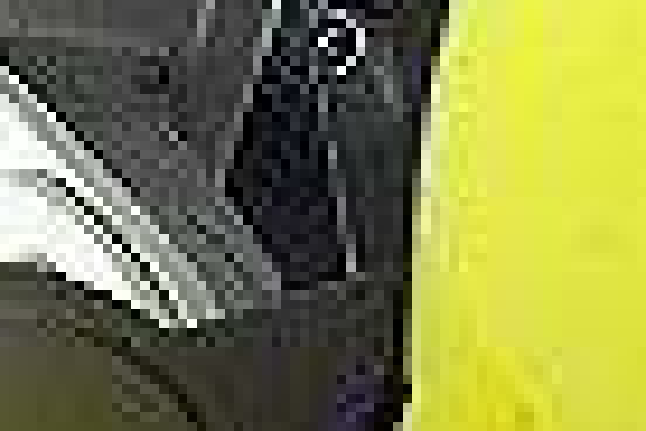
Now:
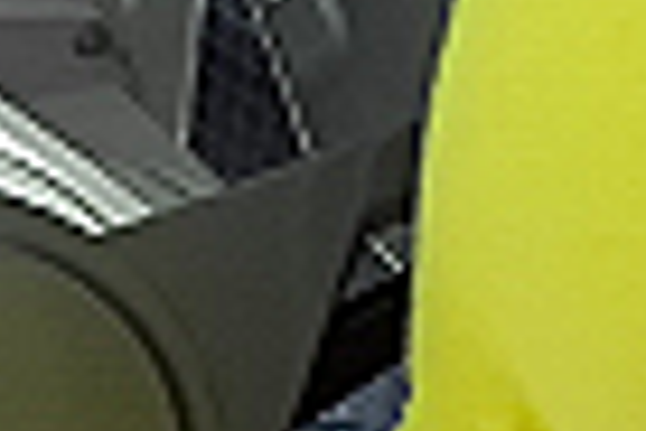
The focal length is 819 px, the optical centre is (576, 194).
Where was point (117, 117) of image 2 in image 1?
[161, 152]
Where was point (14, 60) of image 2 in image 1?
[76, 85]
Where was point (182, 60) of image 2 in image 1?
[233, 106]
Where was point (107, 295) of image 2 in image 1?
[172, 393]
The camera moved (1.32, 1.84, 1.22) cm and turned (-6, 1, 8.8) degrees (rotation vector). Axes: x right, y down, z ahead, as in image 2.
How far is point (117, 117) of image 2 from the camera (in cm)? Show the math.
Match in image 1: (161, 152)
Lens distortion: small
Corrected for the turn = (161, 152) rotated by (6, -1, -8.8) degrees = (132, 131)
Shift in x = 132 - 117 = 15 px
Pixels from centre = 132 - 576 = -444 px
Depth = (focal length * move right - pixels from centre * move ahead) / shift = (819 * 1.32 - (-444) * 1.22) / 15 = (1081.08 - (-541.68)) / 15 = 1622.76 / 15 = 108.2 cm
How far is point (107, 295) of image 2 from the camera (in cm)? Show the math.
Match in image 1: (172, 393)
Lens distortion: small
Corrected for the turn = (172, 393) rotated by (6, -1, -8.8) degrees = (192, 365)
Shift in x = 192 - 107 = 85 px
Pixels from centre = 192 - 576 = -384 px
Depth = (focal length * move right - pixels from centre * move ahead) / shift = (819 * 1.32 - (-384) * 1.22) / 85 = (1081.08 - (-468.48)) / 85 = 1549.56 / 85 = 18.2 cm
